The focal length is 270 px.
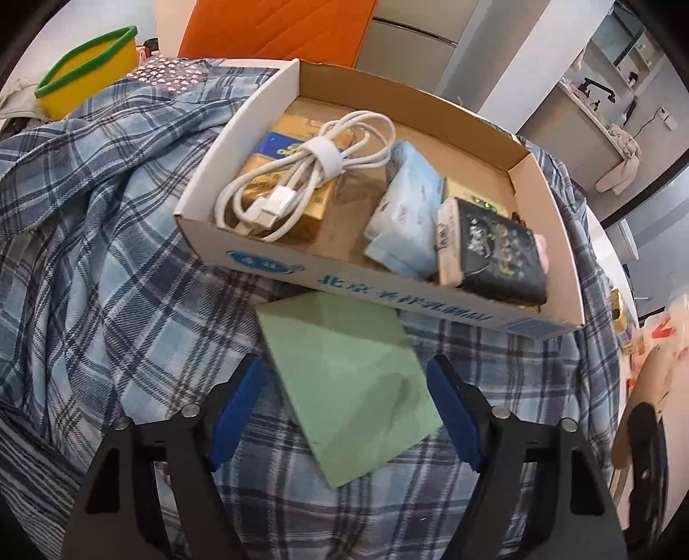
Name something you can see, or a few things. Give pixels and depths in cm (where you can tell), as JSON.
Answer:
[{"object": "shallow cardboard box", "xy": [267, 265], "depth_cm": 11.3}, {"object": "blue plaid shirt", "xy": [108, 276]}, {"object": "gold pack", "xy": [316, 204], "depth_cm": 12.7}, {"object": "white cable", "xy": [302, 172]}, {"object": "light blue tissue pack", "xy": [409, 207], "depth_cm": 12.3}, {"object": "black tissue pack", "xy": [495, 254], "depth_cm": 11.1}]

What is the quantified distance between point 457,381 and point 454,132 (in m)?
0.22

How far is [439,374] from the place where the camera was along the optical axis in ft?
0.32

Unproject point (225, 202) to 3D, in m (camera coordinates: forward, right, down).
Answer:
(0.109, -0.054, -0.039)

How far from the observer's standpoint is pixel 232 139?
11.6 cm

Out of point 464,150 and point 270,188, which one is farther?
point 464,150

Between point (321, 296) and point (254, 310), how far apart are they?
0.04 m

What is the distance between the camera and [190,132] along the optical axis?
162 mm

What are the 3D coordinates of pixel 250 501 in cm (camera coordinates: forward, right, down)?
(9.5, -4.7, 10.8)

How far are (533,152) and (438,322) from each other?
12.87 inches

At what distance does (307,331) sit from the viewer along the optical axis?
0.412 feet

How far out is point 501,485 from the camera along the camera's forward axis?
0.04 meters

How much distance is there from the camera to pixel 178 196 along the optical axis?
14.6cm

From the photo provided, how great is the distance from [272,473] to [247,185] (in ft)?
0.48

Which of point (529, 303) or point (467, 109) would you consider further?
point (467, 109)

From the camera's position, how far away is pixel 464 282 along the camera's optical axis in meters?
0.11

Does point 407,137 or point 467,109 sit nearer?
point 407,137

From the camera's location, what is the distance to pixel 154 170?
14.7 centimetres
